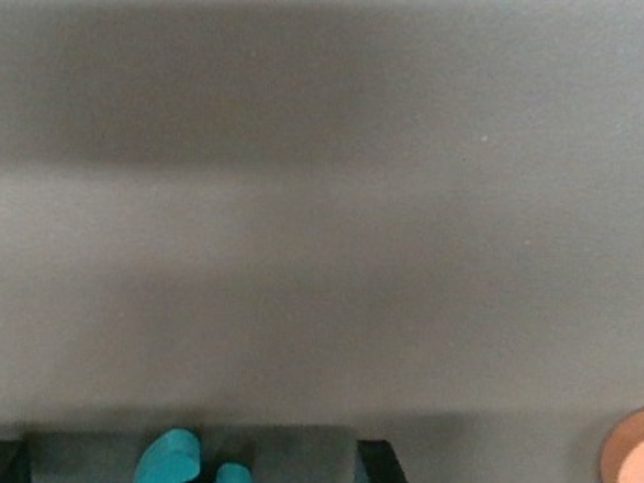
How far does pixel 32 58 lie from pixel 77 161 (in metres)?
0.02

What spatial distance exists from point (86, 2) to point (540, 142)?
86 mm

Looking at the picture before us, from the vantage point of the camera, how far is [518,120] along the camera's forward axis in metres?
0.14

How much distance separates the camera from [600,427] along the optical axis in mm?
165

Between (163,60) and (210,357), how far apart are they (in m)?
0.06

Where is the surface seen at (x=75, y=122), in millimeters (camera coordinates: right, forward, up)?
(-44, 125, 21)

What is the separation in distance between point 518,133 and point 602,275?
35 mm

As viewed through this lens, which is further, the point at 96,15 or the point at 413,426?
the point at 413,426

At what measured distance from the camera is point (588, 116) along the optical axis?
0.453ft

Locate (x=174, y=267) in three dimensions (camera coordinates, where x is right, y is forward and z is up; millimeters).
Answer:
(-29, 138, -5)

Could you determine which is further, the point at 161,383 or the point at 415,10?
the point at 161,383

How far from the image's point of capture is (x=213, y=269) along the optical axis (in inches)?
5.48

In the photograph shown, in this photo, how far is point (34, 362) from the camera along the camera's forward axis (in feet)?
0.46

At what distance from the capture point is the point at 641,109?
5.47 inches

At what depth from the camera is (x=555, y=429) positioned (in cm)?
16.3

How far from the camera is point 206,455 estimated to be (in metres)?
0.15

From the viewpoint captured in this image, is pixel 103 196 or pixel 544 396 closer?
pixel 103 196

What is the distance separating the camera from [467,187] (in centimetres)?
14.0

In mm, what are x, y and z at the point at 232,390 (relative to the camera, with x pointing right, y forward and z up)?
(-19, 150, -31)

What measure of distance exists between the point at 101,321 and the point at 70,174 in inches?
1.21
